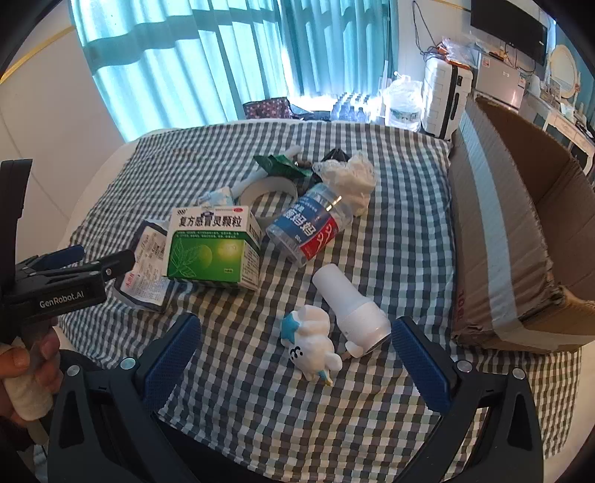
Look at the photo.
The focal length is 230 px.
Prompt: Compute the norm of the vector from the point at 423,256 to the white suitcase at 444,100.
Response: 148.5 centimeters.

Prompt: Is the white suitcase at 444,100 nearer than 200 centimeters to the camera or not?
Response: Yes.

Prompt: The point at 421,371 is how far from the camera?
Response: 7.2 centimeters.

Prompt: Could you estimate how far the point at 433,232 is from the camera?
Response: 25.4 centimeters.

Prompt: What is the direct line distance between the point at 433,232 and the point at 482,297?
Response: 13.7 centimeters.

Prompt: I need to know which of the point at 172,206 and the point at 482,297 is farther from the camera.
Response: The point at 172,206.

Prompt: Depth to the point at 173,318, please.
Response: 25.4 centimeters.

